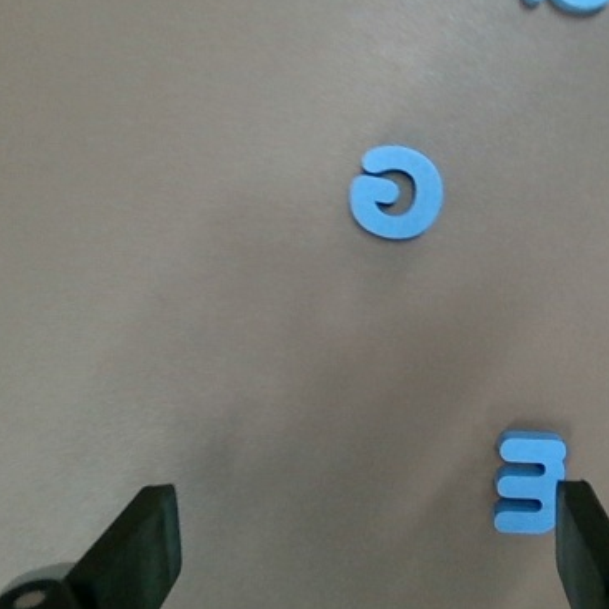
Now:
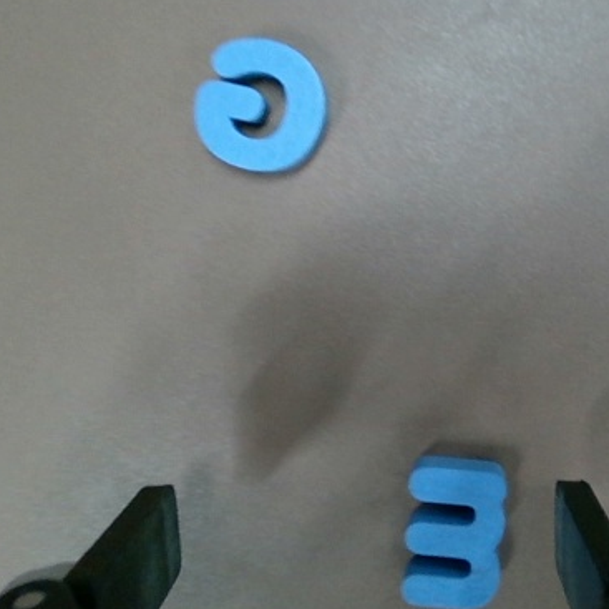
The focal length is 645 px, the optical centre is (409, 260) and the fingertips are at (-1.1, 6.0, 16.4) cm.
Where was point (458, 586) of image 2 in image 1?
[533, 517]
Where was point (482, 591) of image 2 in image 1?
[549, 520]
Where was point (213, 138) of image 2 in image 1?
[360, 214]
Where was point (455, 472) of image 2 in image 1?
[531, 441]
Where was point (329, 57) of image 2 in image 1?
[448, 162]
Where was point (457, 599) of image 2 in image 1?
[532, 526]
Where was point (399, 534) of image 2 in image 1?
[492, 484]
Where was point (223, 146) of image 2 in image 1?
[367, 220]
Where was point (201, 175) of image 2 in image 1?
[348, 238]
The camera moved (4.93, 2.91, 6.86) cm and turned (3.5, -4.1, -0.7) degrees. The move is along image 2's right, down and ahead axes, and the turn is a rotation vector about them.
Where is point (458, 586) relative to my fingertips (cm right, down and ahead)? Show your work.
Match in image 1: (533, 517)
Lens distortion: small
Corrected for the turn = (533, 517) rotated by (-3.5, 4.1, 0.7) degrees = (582, 571)
Parallax in x = 582 - 458 = 124 px
Pixels from centre = 582 - 409 = 173 px
Depth = (focal length * move right - pixels from centre * move ahead) / parallax = (645 * 4.93 - 173 * 6.86) / 124 = (3179.85 - 1186.78) / 124 = 1993.07 / 124 = 16.1 cm
Right of the camera = (x - centre x) * depth / focal length = (458 - 409) * 16.1 / 645 = 1.2 cm
Down from the camera = (y - centre y) * depth / focal length = (586 - 260) * 16.1 / 645 = 8.1 cm
Offset = (right, down, depth) - fingertips = (1.2, 8.1, 16.1) - (-1.1, 6.0, 16.4) = (2.3, 2.1, -0.3) cm
Would the fingertips close on that exact spot? no
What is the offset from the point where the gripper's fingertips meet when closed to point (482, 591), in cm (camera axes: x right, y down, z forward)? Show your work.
Match in image 1: (549, 520)
Lens distortion: small
Corrected for the turn = (549, 520) rotated by (-3.5, 4.1, 0.7) degrees = (599, 574)
Parallax in x = 599 - 482 = 117 px
Pixels from centre = 599 - 409 = 190 px
Depth = (focal length * move right - pixels from centre * move ahead) / parallax = (645 * 4.93 - 190 * 6.86) / 117 = (3179.85 - 1303.4) / 117 = 1876.45 / 117 = 16.0 cm
Right of the camera = (x - centre x) * depth / focal length = (482 - 409) * 16.0 / 645 = 1.8 cm
Down from the camera = (y - centre y) * depth / focal length = (591 - 260) * 16.0 / 645 = 8.2 cm
Offset = (right, down, depth) - fingertips = (1.8, 8.2, 16.0) - (-1.1, 6.0, 16.4) = (2.9, 2.2, -0.4) cm
Would the fingertips close on that exact spot? no
